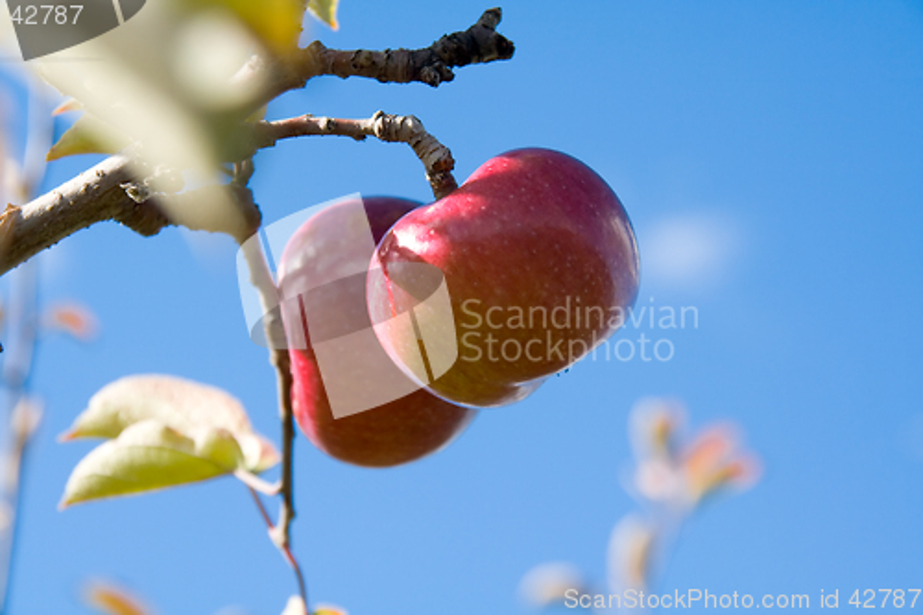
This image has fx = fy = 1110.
what depth is the green leaf @ [161, 438] at
(a) 105.4 centimetres
(b) 58.9 centimetres
(c) 32.9 centimetres
(c) 32.9 centimetres
In three-dimensional space, how far apart are the green leaf @ [161, 438] and the red apple @ [506, 277]?
(a) 23.8 centimetres
(b) 11.9 centimetres
(b) 11.9 centimetres
please estimate depth for the red apple @ [506, 277]
(a) 28.7 centimetres
(b) 40.9 centimetres
(c) 20.2 centimetres
(a) 28.7 centimetres
Find the depth of point [552, 281].
(a) 49.6 centimetres
(b) 29.0 centimetres
(c) 84.7 centimetres
(d) 144.7 centimetres
(b) 29.0 centimetres
Depth reading at point [580, 246]?
(a) 6.5 centimetres
(b) 29.4 centimetres
(c) 13.8 centimetres
(b) 29.4 centimetres
